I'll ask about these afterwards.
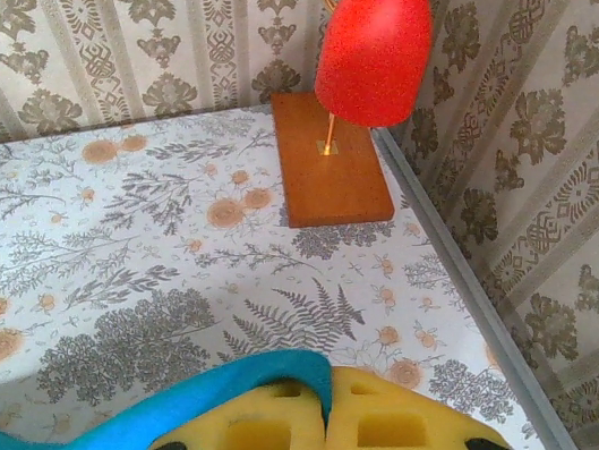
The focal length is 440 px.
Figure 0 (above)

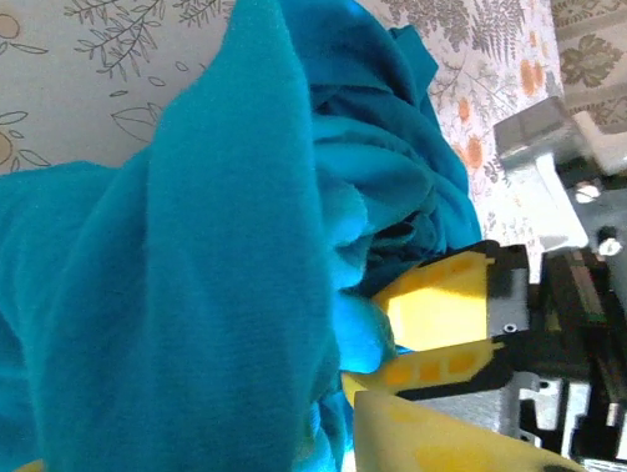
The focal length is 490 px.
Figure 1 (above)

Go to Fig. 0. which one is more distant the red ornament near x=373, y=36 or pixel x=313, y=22 pixel x=313, y=22
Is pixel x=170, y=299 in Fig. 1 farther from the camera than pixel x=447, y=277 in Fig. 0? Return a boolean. false
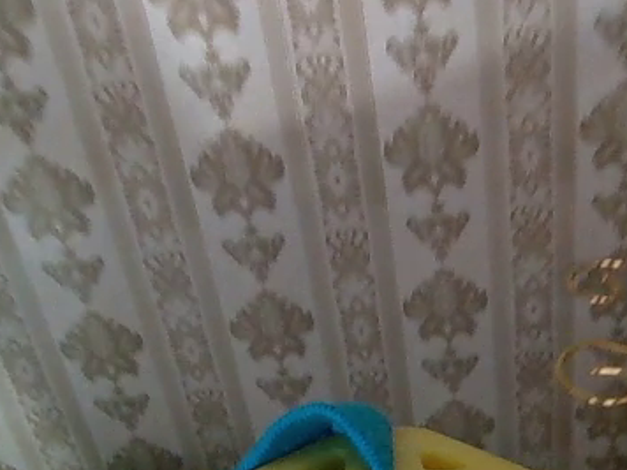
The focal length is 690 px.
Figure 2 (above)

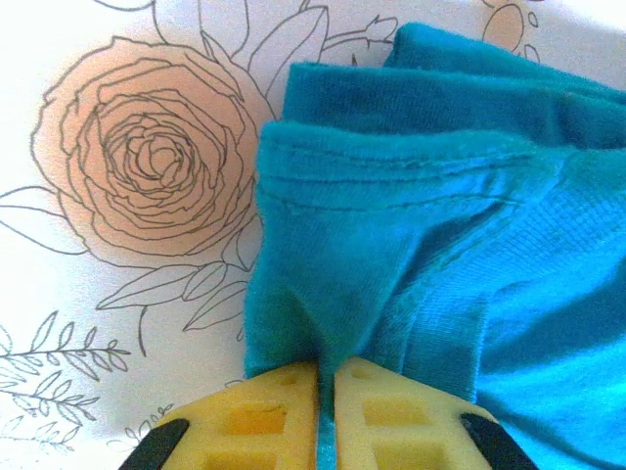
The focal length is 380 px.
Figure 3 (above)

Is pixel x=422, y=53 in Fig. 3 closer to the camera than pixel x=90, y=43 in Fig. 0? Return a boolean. true
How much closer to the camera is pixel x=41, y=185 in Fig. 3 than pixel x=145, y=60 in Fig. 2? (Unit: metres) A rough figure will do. 0.40 meters
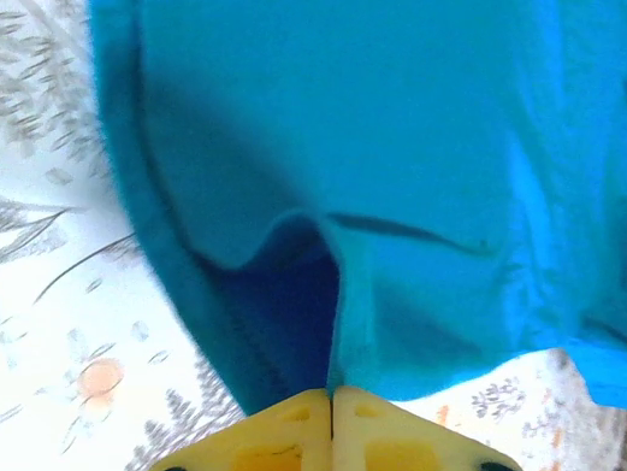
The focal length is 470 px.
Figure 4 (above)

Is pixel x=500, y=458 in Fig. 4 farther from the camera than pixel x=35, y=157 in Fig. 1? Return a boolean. false
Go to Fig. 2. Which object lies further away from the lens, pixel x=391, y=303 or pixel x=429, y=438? pixel x=391, y=303
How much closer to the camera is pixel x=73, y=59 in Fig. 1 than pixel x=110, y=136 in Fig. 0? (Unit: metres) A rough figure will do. 0.38 meters
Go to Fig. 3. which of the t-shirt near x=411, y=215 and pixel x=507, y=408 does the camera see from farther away pixel x=507, y=408
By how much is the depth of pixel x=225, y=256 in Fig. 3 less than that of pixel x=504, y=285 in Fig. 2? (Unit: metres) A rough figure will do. 0.46 meters
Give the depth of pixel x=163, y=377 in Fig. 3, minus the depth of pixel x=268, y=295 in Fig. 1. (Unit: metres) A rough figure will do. 0.02 meters
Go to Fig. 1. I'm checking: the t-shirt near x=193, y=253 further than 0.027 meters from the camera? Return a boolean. true
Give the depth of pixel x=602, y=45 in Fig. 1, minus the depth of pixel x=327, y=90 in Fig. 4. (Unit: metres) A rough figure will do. 0.44 meters
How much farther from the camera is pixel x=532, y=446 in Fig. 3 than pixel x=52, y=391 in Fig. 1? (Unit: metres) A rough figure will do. 0.07 meters
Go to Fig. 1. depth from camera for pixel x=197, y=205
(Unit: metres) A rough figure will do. 0.07 meters
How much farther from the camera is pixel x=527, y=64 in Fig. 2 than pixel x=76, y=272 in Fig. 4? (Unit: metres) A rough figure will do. 0.31 meters
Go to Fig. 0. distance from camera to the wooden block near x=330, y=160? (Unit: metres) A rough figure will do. 0.53 meters
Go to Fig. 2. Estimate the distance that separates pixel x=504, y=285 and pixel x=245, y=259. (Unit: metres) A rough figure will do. 0.20 meters
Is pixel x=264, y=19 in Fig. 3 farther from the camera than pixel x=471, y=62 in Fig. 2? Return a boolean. false
